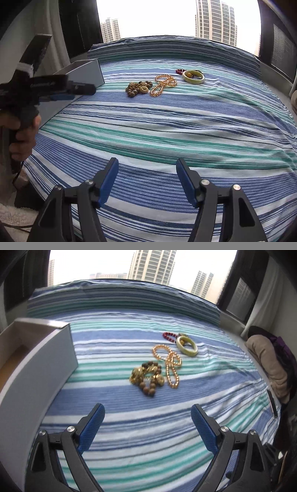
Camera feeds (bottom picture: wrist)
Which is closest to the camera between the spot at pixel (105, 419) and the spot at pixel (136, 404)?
the spot at pixel (105, 419)
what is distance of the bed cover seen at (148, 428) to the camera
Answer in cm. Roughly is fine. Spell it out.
seventeen centimetres
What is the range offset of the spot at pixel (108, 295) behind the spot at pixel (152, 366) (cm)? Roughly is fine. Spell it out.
sixteen centimetres
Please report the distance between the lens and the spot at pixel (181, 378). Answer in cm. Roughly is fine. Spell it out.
twenty-five centimetres
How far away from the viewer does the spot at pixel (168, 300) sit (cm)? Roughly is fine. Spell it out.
forty-nine centimetres
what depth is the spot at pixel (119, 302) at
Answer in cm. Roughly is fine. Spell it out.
forty-four centimetres
